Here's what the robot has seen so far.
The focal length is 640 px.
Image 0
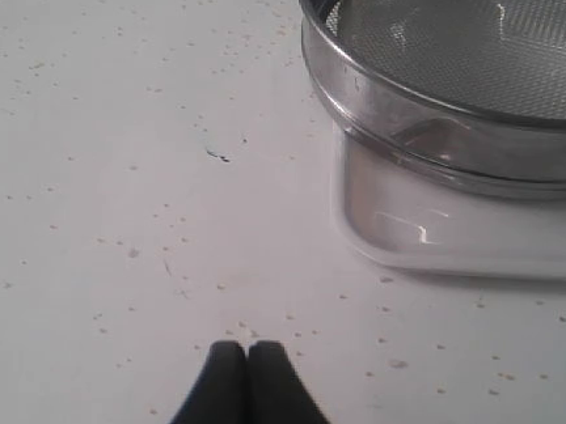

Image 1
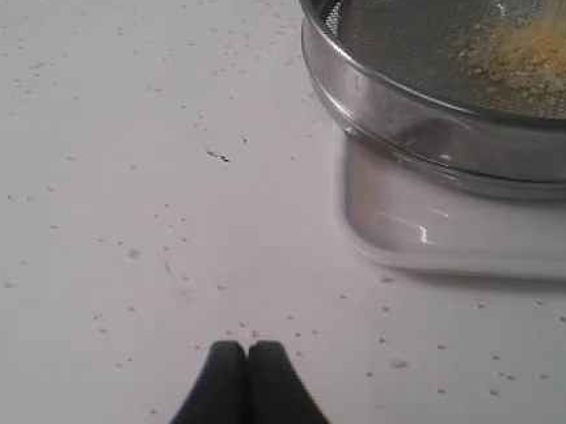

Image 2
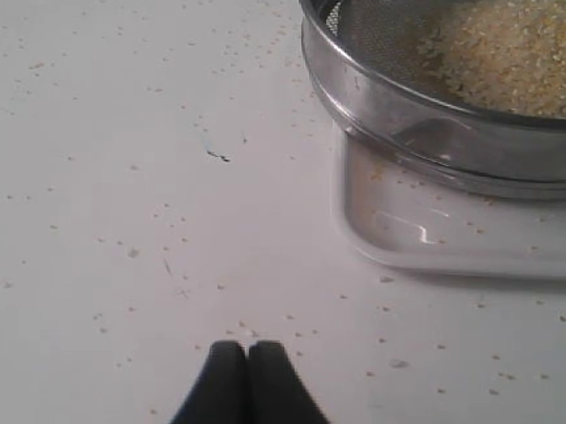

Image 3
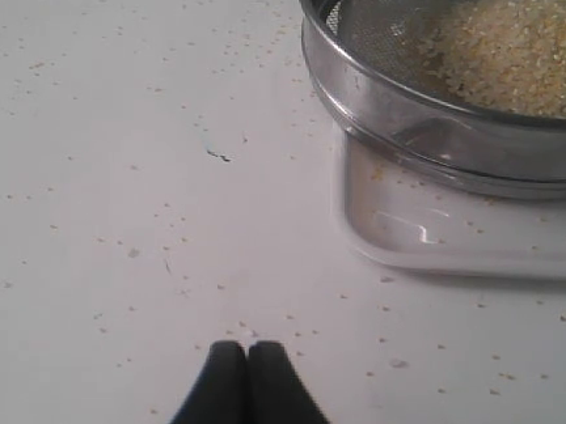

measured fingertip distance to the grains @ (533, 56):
0.25 meters
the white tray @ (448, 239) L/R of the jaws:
right
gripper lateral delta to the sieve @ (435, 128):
right 0.08 meters
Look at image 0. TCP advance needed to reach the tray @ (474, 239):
0.15 meters
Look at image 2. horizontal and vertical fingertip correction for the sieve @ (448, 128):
right 0.08 meters / up 0.02 meters
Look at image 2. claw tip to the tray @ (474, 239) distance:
0.18 meters
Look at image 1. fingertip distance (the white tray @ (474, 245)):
0.18 meters
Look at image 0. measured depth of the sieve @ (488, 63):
0.33 meters
